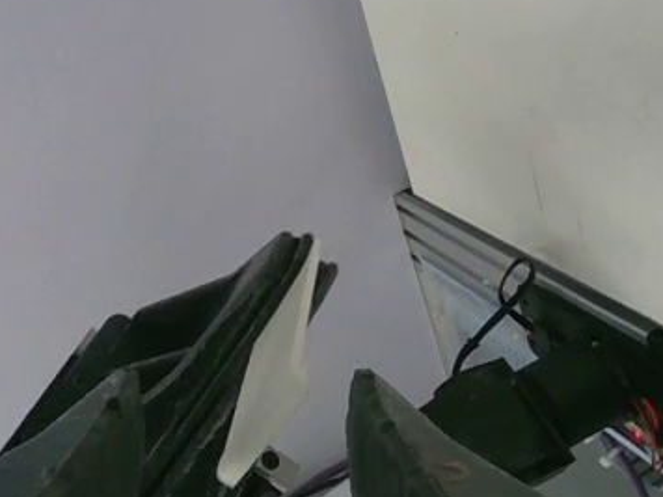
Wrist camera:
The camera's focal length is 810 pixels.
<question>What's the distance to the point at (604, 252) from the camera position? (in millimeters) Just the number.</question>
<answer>529</answer>
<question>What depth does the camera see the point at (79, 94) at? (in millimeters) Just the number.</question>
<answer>665</answer>
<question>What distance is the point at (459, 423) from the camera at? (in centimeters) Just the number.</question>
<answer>54.4</answer>
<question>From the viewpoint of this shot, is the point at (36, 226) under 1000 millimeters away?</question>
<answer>yes</answer>
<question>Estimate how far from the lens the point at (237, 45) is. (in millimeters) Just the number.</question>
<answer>704</answer>
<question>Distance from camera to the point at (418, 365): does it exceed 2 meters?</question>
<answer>no</answer>
